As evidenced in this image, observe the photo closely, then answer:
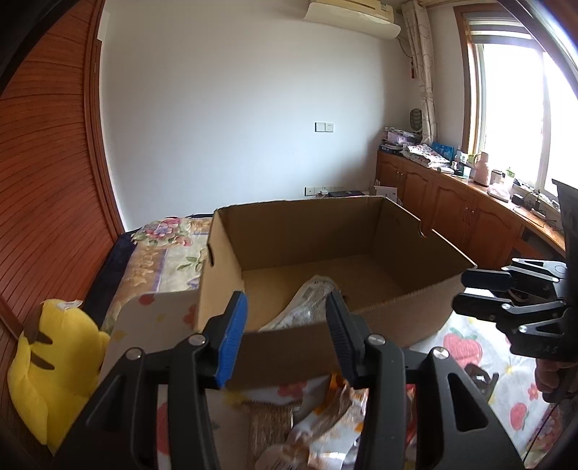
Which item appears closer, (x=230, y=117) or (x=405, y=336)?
(x=405, y=336)

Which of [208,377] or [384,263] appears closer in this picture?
[208,377]

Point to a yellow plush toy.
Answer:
[47, 362]

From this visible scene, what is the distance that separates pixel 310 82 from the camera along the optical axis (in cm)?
151.9

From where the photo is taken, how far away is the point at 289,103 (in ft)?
5.222

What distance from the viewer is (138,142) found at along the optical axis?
4.709 ft

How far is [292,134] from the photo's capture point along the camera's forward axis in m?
1.742

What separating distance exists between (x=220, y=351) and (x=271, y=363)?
0.127 meters

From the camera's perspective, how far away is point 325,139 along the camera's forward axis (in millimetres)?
1820

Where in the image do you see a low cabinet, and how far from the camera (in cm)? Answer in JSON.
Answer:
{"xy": [452, 202], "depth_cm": 123.0}

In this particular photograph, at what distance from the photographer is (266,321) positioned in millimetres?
299

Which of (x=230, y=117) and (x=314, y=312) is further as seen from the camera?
(x=230, y=117)

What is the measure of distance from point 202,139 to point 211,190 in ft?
1.528

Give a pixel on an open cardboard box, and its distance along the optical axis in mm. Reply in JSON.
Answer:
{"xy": [408, 306], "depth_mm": 175}

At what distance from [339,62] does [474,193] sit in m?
1.517

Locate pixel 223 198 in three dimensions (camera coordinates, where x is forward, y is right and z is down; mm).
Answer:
(1905, -571, -367)

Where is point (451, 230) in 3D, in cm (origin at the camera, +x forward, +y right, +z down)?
(127.7, 118.2, -6.4)

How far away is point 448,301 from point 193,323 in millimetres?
347

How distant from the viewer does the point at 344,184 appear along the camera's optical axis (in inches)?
82.48

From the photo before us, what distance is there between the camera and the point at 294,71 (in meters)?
1.443
